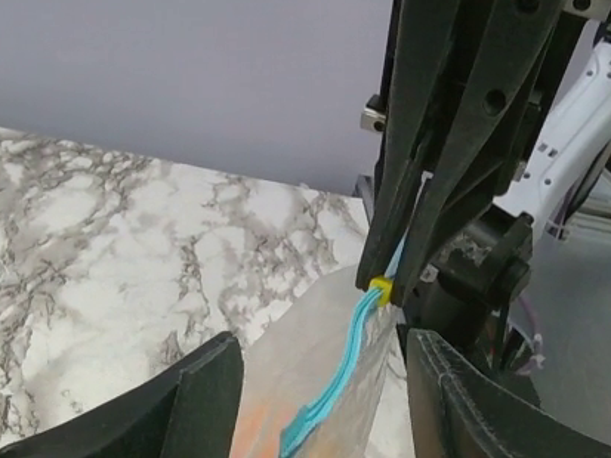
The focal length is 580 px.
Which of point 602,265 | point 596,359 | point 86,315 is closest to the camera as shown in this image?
point 86,315

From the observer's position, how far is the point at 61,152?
0.681m

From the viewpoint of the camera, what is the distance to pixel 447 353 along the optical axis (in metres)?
0.120

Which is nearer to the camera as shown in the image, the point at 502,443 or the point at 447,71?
the point at 502,443

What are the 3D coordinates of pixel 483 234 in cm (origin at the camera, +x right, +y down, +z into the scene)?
(14.9, 0.4, 47.8)

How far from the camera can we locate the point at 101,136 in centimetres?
74.3

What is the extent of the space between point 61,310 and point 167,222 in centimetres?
16.9

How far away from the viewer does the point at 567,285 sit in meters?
0.713

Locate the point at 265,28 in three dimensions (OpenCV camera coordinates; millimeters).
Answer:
(-44, -228, 684)

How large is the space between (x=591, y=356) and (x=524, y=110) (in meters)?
0.476

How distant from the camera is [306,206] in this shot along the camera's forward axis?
72.3 cm

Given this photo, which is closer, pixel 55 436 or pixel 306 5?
pixel 55 436

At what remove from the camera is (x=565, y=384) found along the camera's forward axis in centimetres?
54.7

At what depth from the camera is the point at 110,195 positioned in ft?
2.078

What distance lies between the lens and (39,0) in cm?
66.1

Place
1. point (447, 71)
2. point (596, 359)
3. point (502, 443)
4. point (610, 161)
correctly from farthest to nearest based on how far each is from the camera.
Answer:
point (610, 161) > point (596, 359) > point (447, 71) > point (502, 443)

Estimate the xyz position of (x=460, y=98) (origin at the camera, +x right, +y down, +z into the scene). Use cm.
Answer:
(5.7, -4.8, 21.2)

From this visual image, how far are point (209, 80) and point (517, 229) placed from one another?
417 mm

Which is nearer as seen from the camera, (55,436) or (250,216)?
(55,436)

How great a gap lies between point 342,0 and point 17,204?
406 mm

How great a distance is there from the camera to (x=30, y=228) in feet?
1.823

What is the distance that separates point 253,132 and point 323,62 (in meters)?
0.123

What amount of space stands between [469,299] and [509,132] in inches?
12.00
